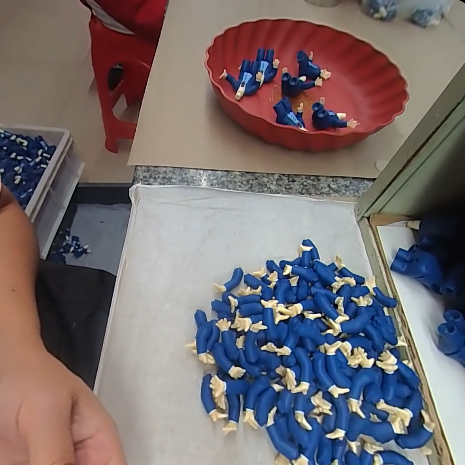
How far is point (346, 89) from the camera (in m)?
0.336
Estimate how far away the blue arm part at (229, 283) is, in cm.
24.0
